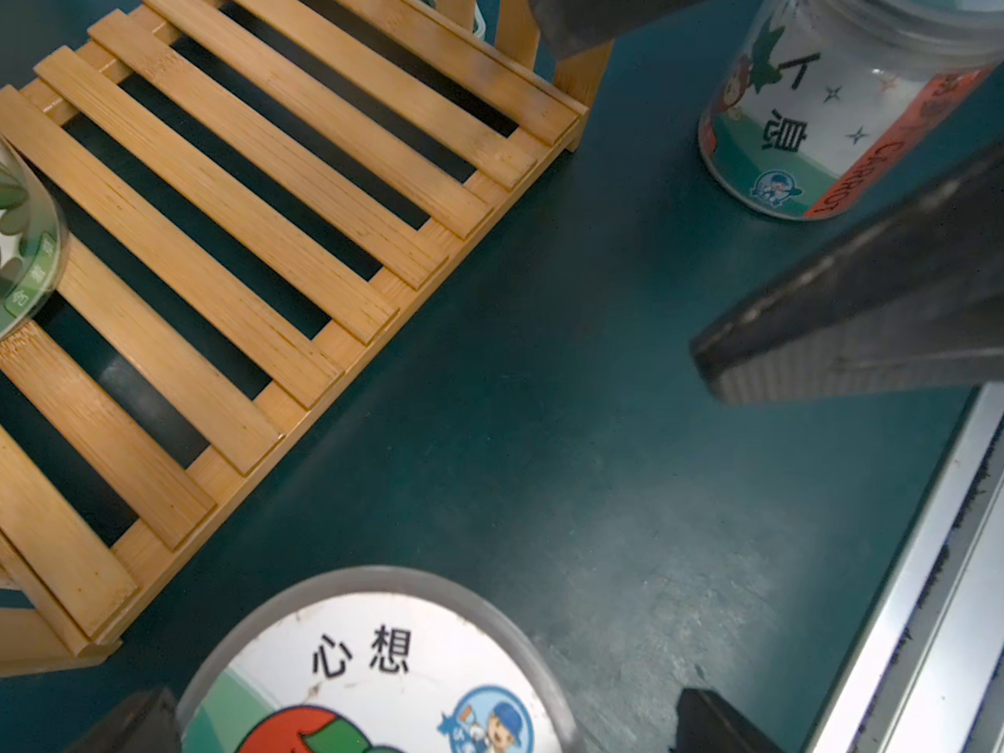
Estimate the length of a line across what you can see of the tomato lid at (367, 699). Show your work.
True size ≈ 7.0 cm
Edge pixels: (181, 699), (563, 699)
Size in the image = 563 − 181 = 382 px
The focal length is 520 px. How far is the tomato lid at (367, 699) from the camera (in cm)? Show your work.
Depth = focal length × true size ÷ size in the image = 520 × 7.0 ÷ 382 = 9.5 cm
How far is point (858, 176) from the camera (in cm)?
20.4
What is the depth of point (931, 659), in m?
0.18
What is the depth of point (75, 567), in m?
0.17
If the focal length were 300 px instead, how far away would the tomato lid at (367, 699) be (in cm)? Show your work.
Depth = focal length × true size ÷ size in the image = 300 × 7.0 ÷ 382 = 5.5 cm
